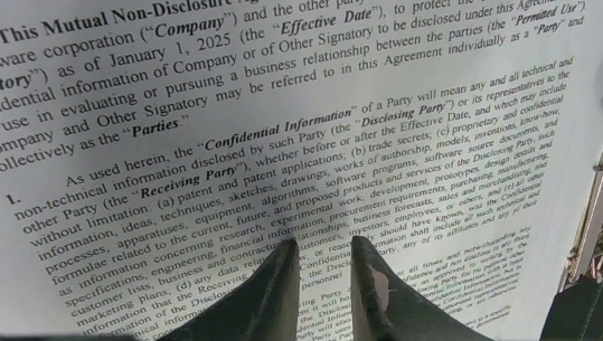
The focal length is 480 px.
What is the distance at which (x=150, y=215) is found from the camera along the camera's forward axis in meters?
0.127

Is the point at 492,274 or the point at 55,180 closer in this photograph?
the point at 55,180

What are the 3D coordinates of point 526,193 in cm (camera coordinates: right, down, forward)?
(8.3, 0.9, 17.4)

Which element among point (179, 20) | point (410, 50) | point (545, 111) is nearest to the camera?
point (179, 20)

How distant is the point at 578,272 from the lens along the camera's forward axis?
21.7 cm

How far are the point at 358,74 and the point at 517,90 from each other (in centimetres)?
5.6

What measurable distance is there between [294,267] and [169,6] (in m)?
0.078

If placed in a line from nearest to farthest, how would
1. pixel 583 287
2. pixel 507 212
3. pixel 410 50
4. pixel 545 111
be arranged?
pixel 410 50, pixel 545 111, pixel 507 212, pixel 583 287

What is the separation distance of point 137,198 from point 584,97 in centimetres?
14.4

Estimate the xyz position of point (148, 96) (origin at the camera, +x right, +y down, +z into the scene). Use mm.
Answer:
(-34, -16, 111)

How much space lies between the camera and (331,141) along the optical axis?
13.4 cm

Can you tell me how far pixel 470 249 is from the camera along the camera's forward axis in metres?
0.180

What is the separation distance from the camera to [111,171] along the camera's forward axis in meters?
0.117

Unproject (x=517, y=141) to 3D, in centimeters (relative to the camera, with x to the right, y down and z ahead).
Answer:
(7.2, -1.0, 15.8)

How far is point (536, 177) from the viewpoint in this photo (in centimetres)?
17.1

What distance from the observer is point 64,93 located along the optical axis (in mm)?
104

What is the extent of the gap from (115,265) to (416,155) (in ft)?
0.301

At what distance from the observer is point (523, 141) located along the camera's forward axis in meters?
0.159

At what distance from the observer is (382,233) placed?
0.160 metres

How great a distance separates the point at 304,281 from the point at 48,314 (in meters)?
0.075

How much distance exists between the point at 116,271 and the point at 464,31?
114 millimetres

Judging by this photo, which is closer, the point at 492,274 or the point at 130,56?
the point at 130,56

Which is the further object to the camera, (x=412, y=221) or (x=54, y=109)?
(x=412, y=221)
